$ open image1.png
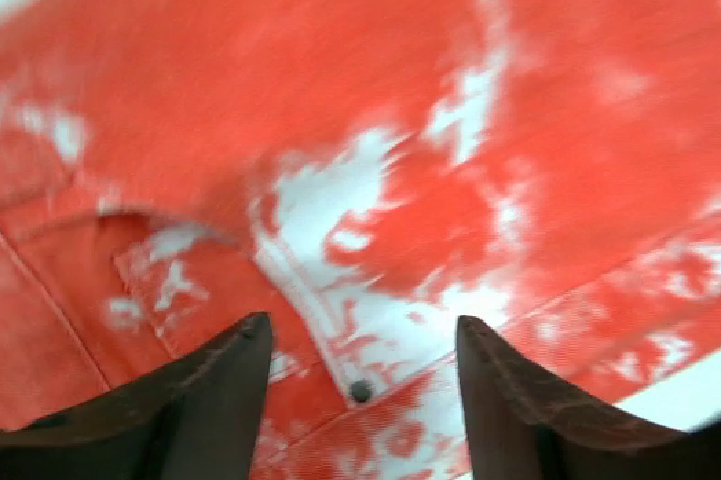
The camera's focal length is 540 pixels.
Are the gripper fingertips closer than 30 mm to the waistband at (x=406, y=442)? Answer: no
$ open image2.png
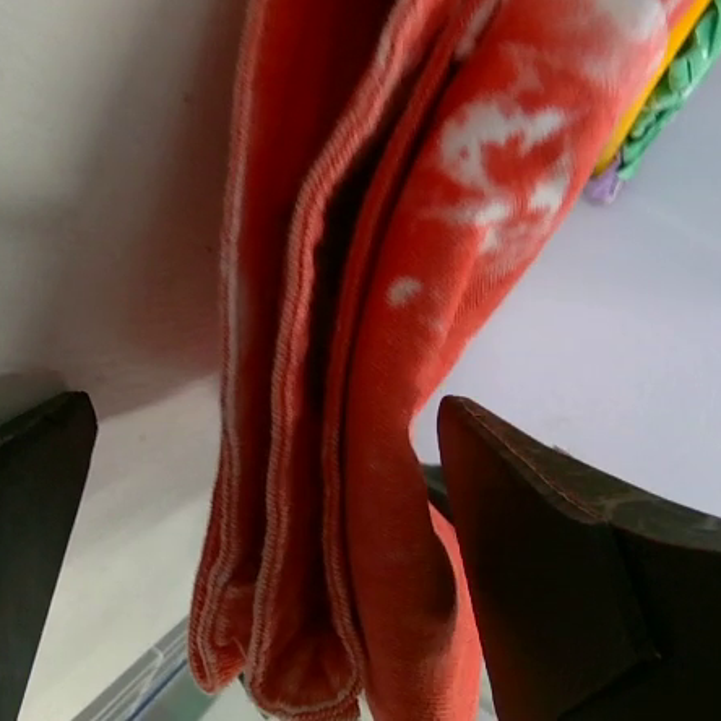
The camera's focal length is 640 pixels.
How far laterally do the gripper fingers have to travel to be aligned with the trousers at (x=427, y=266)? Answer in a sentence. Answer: Laterally, the trousers at (x=427, y=266) lies away from the gripper tips by 29 mm to the right.
